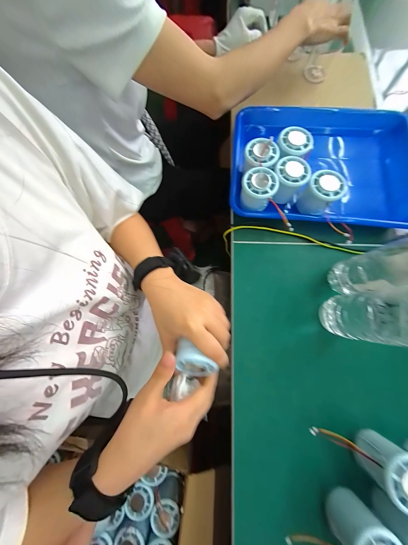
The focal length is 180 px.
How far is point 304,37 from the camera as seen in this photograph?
30.8 centimetres

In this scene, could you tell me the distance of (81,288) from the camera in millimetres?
199

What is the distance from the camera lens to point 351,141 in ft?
1.301

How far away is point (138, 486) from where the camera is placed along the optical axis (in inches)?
13.95

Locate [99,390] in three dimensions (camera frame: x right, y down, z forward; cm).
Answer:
(-13.0, 14.6, 22.6)

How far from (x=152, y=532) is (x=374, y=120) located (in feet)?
2.946

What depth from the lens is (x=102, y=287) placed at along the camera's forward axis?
0.735 feet

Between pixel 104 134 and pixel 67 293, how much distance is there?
346mm

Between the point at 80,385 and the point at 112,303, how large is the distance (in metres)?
0.096

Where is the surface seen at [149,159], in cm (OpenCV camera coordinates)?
(-14.6, -29.8, 48.3)

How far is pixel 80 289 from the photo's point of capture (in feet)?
0.650

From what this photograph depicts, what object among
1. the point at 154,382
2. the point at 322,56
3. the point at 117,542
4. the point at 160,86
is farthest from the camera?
the point at 322,56

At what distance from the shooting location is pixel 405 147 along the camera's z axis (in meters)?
0.382

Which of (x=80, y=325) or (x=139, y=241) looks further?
(x=139, y=241)

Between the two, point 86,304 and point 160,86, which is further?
point 160,86

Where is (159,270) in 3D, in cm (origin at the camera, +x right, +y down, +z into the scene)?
(-6.5, -0.3, 26.6)

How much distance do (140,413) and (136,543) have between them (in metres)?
0.388

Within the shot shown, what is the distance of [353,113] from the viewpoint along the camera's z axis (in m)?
0.352

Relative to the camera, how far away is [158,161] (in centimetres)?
51.4

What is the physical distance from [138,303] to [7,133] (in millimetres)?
241

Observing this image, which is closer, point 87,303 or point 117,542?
point 87,303

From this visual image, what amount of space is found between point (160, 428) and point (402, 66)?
95.1 cm

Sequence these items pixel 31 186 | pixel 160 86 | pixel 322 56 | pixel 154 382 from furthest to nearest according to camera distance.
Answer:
pixel 322 56
pixel 160 86
pixel 154 382
pixel 31 186
